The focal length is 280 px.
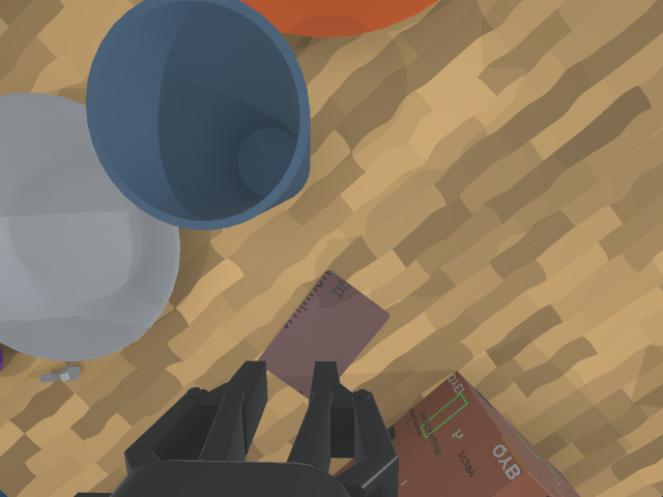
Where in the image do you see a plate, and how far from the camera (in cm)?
(73, 239), 18.5 cm

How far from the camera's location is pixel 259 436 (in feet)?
0.68

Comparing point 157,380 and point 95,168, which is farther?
point 157,380

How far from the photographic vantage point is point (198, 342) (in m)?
0.20

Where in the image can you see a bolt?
[63,375]

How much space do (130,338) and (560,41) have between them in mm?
317

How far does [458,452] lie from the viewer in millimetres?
149

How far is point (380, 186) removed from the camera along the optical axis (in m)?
0.18

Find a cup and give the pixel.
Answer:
(199, 112)

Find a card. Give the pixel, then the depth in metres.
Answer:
(323, 332), 0.192 metres

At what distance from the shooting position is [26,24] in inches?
6.71

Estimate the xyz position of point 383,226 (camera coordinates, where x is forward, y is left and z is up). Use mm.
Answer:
(181, -34, 15)

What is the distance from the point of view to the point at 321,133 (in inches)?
6.84

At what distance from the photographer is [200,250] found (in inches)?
7.38

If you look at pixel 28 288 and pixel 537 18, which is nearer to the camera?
pixel 537 18

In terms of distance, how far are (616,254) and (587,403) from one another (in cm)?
10.6

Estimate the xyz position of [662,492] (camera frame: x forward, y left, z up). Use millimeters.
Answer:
(202, -242, -178)

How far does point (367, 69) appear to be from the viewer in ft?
0.55

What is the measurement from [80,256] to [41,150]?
6.9cm

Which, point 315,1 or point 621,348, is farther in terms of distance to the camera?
point 621,348

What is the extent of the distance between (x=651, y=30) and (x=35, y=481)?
526 mm
